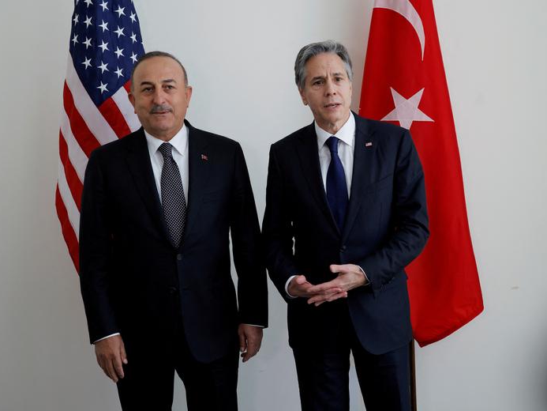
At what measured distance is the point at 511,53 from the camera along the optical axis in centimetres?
232

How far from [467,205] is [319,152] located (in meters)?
1.11

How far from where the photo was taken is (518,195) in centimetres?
238

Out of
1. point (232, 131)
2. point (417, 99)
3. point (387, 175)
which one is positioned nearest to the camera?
point (387, 175)

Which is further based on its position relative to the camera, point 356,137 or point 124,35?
point 124,35

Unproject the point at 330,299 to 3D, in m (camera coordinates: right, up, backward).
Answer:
(0.17, -0.28, -1.47)

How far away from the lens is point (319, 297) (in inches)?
58.1

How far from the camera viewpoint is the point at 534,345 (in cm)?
244

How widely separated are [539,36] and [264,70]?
133cm

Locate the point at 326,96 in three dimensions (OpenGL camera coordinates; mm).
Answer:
(172, 355, -1576)

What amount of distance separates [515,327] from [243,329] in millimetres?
1498

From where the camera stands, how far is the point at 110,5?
2.18m

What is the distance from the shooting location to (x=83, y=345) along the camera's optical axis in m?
2.61

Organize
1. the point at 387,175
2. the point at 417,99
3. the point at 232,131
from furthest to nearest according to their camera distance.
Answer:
the point at 232,131 > the point at 417,99 > the point at 387,175

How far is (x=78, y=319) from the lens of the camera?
102 inches

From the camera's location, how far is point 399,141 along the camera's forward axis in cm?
159

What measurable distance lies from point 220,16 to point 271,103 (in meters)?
0.50

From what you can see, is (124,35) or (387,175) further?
(124,35)

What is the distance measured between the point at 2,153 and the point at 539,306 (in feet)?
9.42

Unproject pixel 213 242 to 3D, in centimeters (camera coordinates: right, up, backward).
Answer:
(-21, -13, -167)

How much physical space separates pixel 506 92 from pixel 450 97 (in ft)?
0.88

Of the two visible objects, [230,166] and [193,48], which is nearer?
[230,166]

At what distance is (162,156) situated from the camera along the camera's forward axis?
169 centimetres
